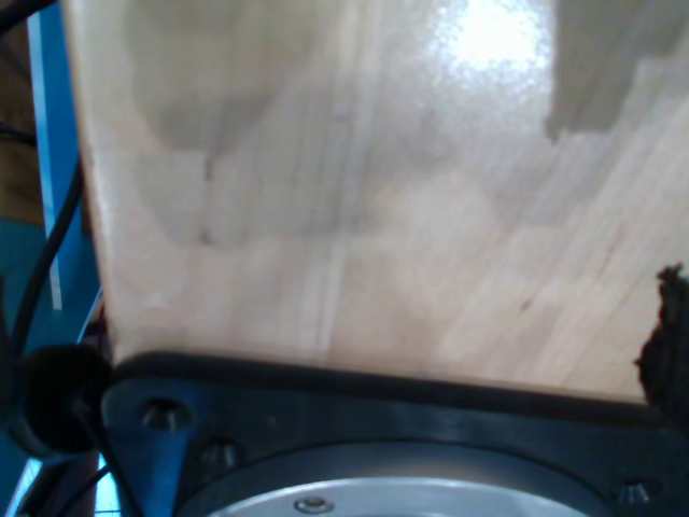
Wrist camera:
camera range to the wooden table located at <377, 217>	4.6 inches
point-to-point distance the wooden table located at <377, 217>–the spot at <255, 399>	2.1 inches
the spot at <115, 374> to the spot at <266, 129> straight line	2.8 inches
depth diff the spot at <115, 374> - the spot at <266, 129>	1.5 inches
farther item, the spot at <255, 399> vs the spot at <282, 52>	the spot at <255, 399>
